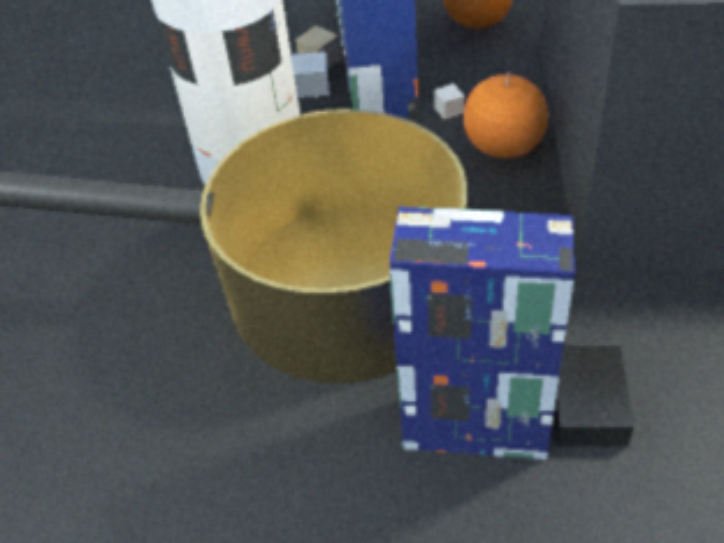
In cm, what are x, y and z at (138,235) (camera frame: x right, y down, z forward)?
(-17.0, -2.8, 67.5)

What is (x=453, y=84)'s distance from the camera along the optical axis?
2.444 ft

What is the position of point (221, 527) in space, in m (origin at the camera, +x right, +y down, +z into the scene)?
(-0.079, 0.146, 0.511)

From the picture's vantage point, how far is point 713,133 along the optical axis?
0.515m

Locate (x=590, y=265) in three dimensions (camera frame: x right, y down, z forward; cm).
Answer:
(16.6, -0.4, 61.1)

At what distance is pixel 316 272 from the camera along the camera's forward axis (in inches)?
24.80

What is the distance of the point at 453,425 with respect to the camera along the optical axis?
50.6cm

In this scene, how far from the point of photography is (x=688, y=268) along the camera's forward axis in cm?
60.8

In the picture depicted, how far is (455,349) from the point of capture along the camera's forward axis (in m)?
0.450

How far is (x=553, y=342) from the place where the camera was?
1.424ft

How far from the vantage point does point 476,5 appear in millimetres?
793

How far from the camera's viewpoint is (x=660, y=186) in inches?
21.67
